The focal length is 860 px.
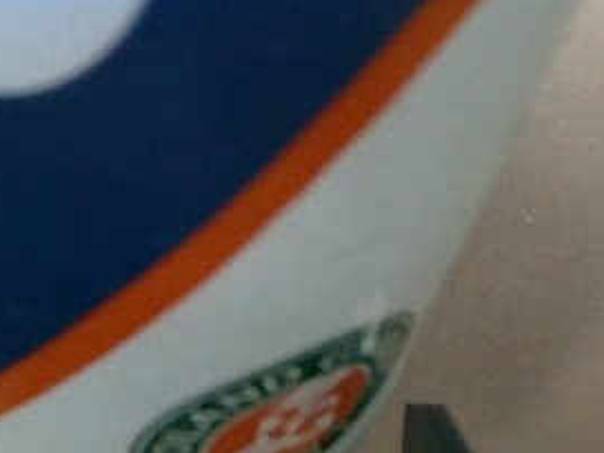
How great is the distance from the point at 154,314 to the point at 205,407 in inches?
0.62

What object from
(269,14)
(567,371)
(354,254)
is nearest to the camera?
(269,14)

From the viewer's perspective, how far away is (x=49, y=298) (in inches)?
3.12

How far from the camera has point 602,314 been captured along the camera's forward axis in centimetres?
23.8

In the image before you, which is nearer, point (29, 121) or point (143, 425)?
point (29, 121)

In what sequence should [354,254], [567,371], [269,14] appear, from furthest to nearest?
[567,371], [354,254], [269,14]

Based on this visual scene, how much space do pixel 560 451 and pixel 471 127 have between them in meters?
0.143

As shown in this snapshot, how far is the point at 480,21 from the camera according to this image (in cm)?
7.8

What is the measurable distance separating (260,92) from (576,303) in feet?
0.613

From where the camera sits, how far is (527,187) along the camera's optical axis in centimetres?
26.0

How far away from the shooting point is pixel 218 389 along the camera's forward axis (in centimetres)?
9.1

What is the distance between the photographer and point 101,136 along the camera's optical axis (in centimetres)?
6.9

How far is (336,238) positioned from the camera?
0.084 metres

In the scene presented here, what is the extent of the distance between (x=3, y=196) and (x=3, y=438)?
0.117 feet

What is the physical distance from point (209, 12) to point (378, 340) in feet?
0.162

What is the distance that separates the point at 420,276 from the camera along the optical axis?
0.102 meters

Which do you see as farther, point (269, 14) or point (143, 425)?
point (143, 425)

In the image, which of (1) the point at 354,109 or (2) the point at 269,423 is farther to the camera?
(2) the point at 269,423

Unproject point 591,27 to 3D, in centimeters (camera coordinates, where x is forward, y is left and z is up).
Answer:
(31.2, -10.3, 7.1)

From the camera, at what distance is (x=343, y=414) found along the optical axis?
0.108 metres

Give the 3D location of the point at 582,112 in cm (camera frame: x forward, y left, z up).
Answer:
(28.4, -8.9, 3.7)

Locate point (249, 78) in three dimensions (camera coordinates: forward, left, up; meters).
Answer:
(0.068, 0.004, 0.012)

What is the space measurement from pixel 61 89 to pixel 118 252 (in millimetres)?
17
